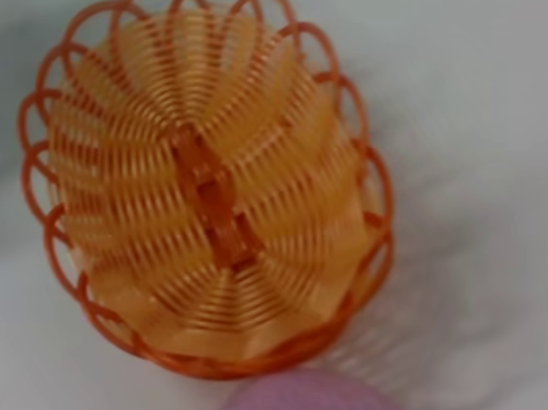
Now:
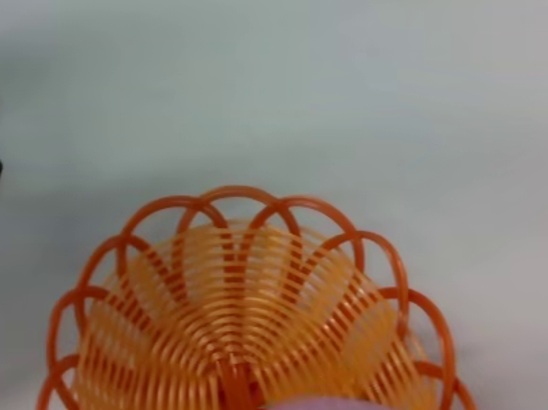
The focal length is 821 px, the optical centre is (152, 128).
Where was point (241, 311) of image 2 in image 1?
[178, 85]
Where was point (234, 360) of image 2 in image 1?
[179, 123]
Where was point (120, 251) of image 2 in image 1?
[64, 58]
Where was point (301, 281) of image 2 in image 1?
[219, 47]
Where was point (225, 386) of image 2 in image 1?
[175, 144]
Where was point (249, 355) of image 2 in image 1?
[191, 116]
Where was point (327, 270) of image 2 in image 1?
[237, 32]
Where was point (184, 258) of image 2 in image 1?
[121, 54]
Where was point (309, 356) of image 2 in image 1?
[238, 104]
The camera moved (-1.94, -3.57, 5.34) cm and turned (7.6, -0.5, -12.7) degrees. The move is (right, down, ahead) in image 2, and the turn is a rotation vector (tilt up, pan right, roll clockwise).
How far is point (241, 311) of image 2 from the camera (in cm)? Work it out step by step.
Match in image 1: (178, 85)
Lens distortion: small
With the camera's turn undone = (178, 85) rotated by (-7.6, 0.5, 12.7) degrees = (182, 201)
Disparity in y = 201 - 311 = -110 px
Pixels from centre = 201 - 128 = 73 px
Depth = (focal length * move down - pixels from centre * move ahead) / disparity = (821 * (-3.57) - 73 * 5.34) / (-110) = (-2930.97 - 389.82) / (-110) = -3320.79 / (-110) = 30.2 cm
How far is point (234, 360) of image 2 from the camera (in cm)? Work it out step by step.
Match in image 1: (179, 123)
Lens distortion: small
With the camera's turn undone = (179, 123) rotated by (-7.6, 0.5, 12.7) degrees = (175, 239)
Disparity in y = 239 - 360 = -121 px
Pixels from centre = 239 - 128 = 111 px
Depth = (focal length * move down - pixels from centre * move ahead) / disparity = (821 * (-3.57) - 111 * 5.34) / (-121) = (-2930.97 - 592.74) / (-121) = -3523.71 / (-121) = 29.1 cm
